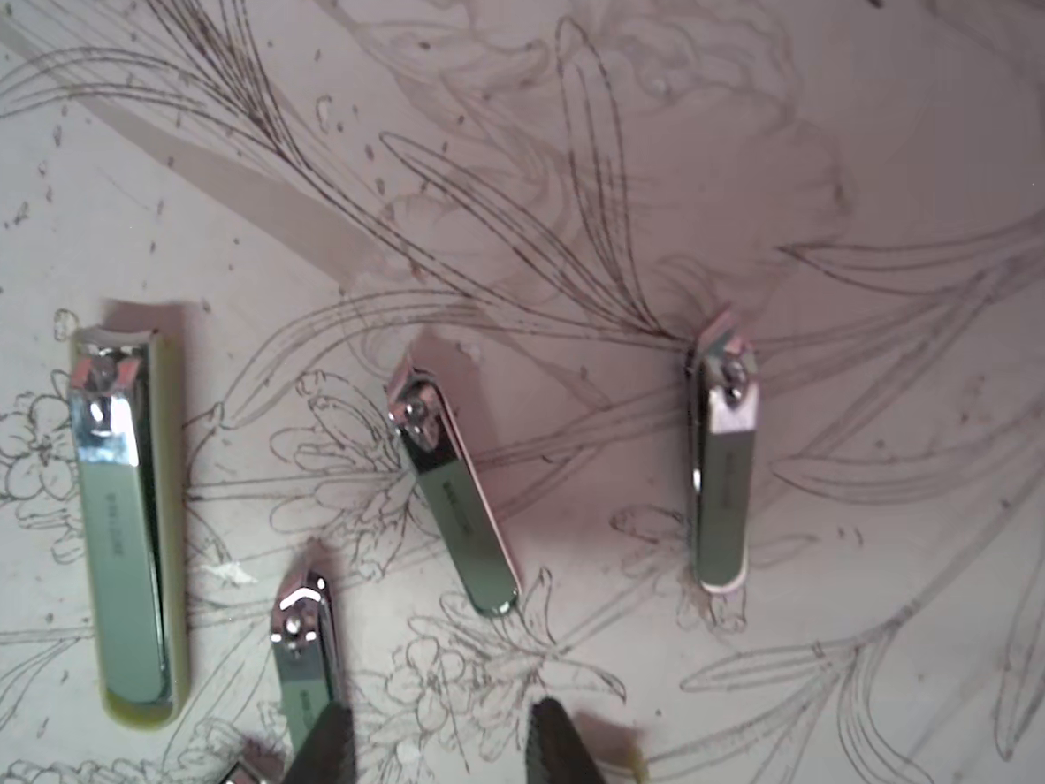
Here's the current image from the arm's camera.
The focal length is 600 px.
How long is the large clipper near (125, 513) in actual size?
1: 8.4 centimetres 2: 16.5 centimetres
1
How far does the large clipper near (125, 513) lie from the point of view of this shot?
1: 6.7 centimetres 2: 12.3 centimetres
2
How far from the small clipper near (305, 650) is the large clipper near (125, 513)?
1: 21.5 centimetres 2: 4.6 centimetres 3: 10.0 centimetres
2
